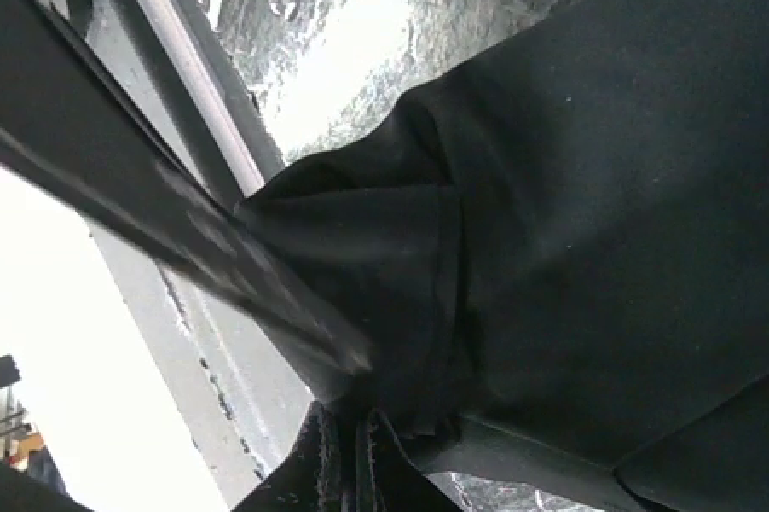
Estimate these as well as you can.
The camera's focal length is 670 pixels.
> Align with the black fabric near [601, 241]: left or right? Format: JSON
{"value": "right"}
